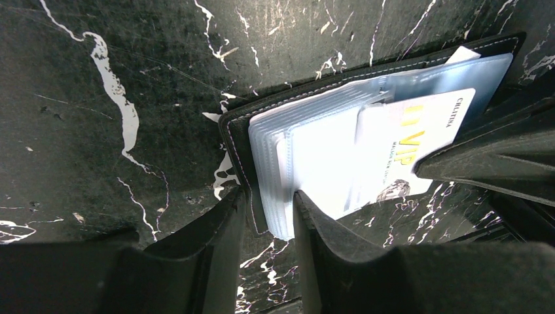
Please say whether the card holder @ [503, 44] lies to the right of the robot's hand. Answer yes or no.
Yes
how much further forward from the gripper tips to the card holder @ [503, 44]
(in centimetres) A rough figure will do.
5
